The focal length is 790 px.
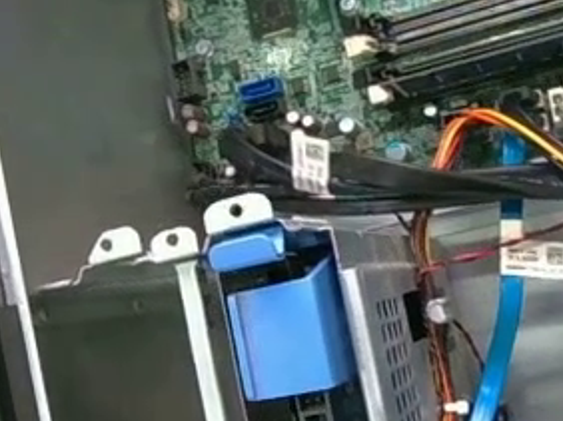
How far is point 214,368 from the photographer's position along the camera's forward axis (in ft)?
0.64

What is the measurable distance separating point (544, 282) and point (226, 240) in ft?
0.57

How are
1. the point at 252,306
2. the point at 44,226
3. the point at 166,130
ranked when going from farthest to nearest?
the point at 166,130 > the point at 44,226 > the point at 252,306

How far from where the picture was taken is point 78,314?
25.6 cm

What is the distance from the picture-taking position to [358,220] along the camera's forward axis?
0.27 metres

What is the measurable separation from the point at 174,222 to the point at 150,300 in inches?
1.50

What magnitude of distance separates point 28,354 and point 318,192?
0.356ft

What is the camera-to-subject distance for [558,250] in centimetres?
26.1

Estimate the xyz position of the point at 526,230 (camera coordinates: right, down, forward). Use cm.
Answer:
(8.3, 0.7, 26.2)

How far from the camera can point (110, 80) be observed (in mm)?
304

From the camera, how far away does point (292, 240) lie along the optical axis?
0.19m

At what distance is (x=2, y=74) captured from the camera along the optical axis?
0.772ft

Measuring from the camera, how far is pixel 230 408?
195 millimetres

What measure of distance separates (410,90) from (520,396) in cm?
13.2

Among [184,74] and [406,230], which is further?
[184,74]

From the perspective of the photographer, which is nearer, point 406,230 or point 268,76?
point 406,230

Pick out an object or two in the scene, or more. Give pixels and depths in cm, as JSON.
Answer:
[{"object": "disk", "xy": [290, 324], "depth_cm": 18.5}]

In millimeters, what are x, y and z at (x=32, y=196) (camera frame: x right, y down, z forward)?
(-70, -3, 234)
